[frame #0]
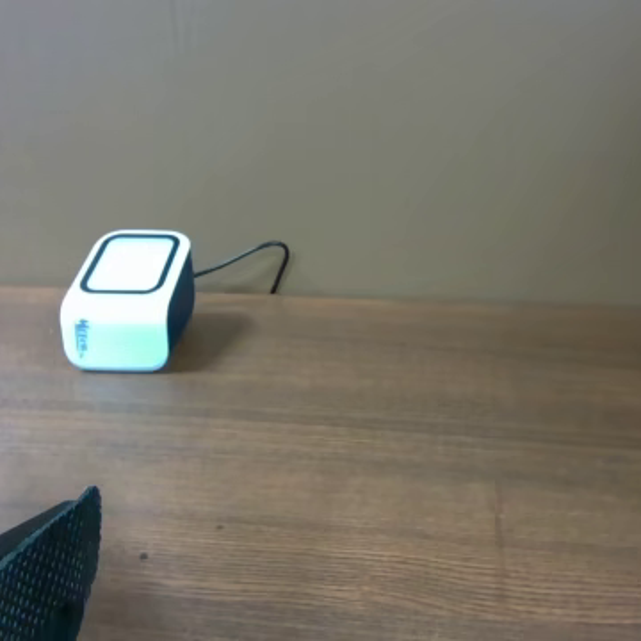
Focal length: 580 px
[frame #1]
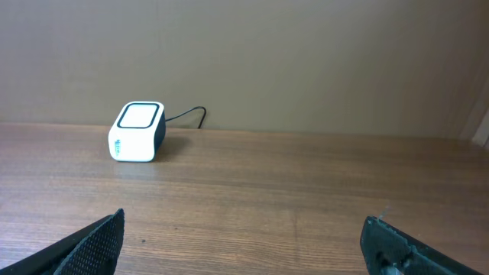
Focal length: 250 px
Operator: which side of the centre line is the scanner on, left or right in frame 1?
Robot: Left.
